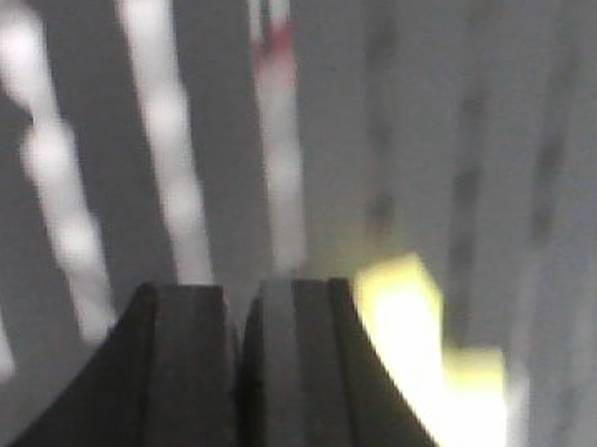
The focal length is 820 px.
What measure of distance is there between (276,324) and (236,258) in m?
0.056

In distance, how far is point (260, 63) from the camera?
0.443 feet

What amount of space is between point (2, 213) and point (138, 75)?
0.110ft

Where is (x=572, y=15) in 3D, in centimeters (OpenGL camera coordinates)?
(5.0, 3.8, -15.1)

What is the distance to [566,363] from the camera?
209 mm

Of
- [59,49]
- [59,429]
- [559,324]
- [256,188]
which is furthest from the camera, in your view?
[559,324]

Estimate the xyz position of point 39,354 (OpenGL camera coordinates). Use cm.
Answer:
(-4.9, -2.5, -15.5)

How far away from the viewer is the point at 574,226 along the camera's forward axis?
182 mm

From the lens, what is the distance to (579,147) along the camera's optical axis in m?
0.169

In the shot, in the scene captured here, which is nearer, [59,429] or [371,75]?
[59,429]

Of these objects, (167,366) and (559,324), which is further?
(559,324)

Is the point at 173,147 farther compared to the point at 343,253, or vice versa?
the point at 343,253

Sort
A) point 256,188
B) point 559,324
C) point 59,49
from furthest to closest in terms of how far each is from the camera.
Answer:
point 559,324, point 256,188, point 59,49

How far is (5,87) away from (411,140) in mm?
74

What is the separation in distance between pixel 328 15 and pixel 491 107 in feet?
0.133

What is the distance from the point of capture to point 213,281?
6.27 inches

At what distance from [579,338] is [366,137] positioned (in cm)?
8.7

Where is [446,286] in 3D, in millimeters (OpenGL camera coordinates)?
(31, -13, -179)

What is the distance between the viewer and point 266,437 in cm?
8.3

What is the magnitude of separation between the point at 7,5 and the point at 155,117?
0.030m

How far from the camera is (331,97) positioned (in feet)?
0.470

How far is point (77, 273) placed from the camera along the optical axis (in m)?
0.148

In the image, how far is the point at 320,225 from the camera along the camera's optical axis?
159 mm
